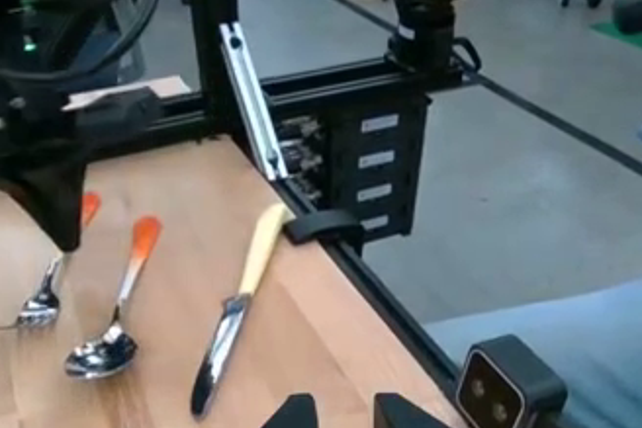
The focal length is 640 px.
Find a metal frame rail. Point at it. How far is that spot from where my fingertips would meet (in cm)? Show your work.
Where the fingertips would meet: at (338, 414), depth ≈ 11.0 cm
Metal frame rail: at (255, 104), depth ≈ 56.3 cm
Forward = object depth − fingertip depth = 56.3 − 11.0 = 45.3 cm
Right of the fingertips ≈ -3.1 cm
Down from the fingertips ≈ -19.6 cm
Distance = √(forward² + right² + down²) = √(45.3² + (-3.1)² + (-19.6)²) = 49.5 cm
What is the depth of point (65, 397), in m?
0.371
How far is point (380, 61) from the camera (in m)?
0.698
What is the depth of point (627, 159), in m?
2.118
